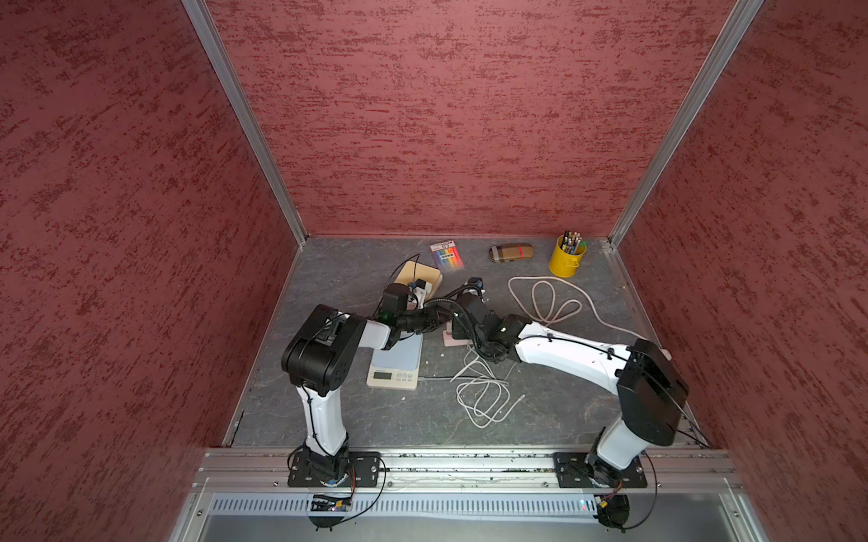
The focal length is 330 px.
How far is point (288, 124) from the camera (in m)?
0.933
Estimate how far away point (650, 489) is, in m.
0.735
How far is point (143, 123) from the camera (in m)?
0.607
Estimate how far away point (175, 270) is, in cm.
68.1
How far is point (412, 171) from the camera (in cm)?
104.1
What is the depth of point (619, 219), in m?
1.198
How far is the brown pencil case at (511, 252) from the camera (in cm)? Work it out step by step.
Actual span ≈ 17.2 cm
Edge pixels: (487, 252), (535, 252)
Span in the image = 535 - 487 = 48 px
Depth = focal length × actual span / span in the image = 330 × 17.2 / 48 = 118.2 cm
